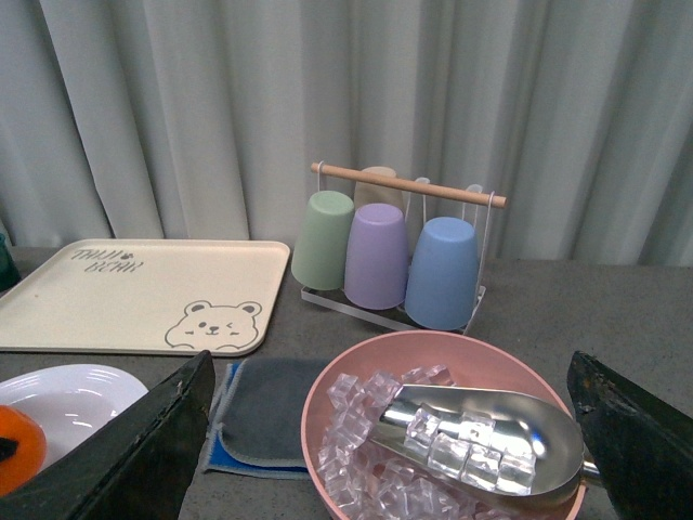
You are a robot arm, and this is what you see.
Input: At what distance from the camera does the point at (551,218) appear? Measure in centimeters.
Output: Maybe 69.2 cm.
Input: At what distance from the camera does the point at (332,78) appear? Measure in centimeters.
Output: Maybe 59.0 cm.
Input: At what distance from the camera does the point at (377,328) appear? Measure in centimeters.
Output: Maybe 55.9 cm.
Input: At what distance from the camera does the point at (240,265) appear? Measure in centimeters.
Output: Maybe 69.0 cm.
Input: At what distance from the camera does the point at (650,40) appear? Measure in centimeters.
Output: Maybe 57.0 cm.
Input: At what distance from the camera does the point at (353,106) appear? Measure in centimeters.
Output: Maybe 63.3 cm.
